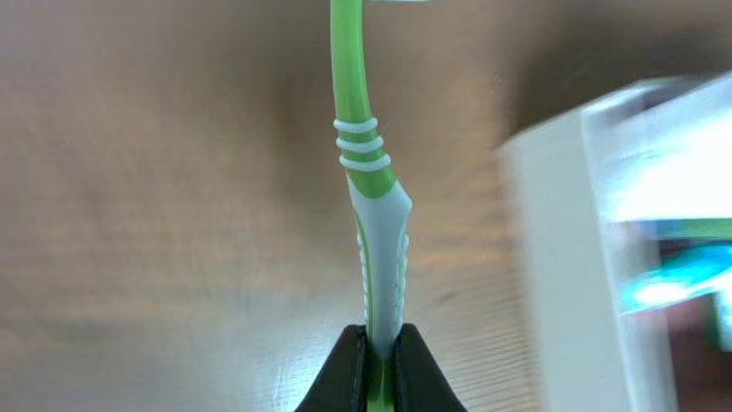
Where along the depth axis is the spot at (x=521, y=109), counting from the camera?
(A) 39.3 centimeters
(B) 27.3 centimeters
(B)
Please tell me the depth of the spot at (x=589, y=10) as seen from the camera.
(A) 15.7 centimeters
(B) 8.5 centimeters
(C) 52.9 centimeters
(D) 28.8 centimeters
(D)
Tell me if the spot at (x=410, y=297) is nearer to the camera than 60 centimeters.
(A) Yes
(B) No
(A)
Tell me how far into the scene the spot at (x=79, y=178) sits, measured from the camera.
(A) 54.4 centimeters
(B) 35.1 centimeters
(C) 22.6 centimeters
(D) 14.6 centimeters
(C)
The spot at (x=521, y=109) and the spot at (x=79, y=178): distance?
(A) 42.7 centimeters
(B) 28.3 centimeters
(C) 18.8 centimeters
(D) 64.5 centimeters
(B)
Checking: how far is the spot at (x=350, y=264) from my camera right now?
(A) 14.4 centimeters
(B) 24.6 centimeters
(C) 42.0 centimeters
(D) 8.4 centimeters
(B)
